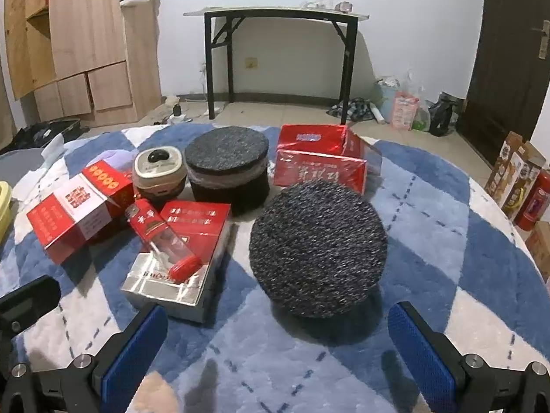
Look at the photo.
Tell me the distance between the camera and the blue-and-white rug @ (427, 208). [centimetres] roughly 24cm
Find a dark speckled disc and give the pixel. (318, 247)
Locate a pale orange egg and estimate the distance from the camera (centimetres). not in this picture
Estimate depth: the silver-and-red box @ (207, 225). [centimetres] roughly 20cm
